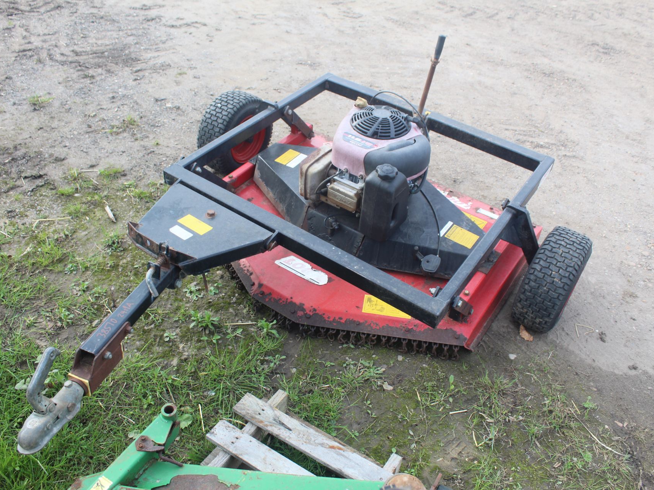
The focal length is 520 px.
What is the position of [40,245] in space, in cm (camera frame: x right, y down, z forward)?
(-175, 1, 312)

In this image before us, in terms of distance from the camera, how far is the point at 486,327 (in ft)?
8.92

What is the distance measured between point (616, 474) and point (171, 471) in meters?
1.90

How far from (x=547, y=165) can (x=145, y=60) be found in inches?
163

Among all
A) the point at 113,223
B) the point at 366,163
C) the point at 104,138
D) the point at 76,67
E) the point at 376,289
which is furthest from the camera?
the point at 76,67

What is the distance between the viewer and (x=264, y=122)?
9.88ft

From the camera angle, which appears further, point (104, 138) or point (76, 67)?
point (76, 67)

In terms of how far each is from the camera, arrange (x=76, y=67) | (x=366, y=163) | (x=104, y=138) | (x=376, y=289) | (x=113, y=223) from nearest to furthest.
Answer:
(x=376, y=289), (x=366, y=163), (x=113, y=223), (x=104, y=138), (x=76, y=67)

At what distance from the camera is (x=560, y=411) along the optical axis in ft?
8.25

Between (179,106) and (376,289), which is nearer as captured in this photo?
(376,289)

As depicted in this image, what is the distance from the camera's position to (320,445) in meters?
2.15

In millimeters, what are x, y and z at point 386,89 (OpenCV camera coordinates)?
(582, -1517, 5077)

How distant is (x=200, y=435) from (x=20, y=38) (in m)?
4.99

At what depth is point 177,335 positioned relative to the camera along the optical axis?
2.70m

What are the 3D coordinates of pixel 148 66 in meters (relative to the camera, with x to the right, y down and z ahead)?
(-1.77, -1.77, 5.09)

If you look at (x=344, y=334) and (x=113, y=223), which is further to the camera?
(x=113, y=223)

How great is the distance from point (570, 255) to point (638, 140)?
2735 mm

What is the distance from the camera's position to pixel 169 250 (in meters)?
1.97

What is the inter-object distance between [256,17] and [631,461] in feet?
19.0

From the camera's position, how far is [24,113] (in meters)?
4.26

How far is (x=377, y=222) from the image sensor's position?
2442 millimetres

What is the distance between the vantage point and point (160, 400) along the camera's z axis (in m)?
2.43

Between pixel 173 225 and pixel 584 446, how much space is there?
6.85 feet
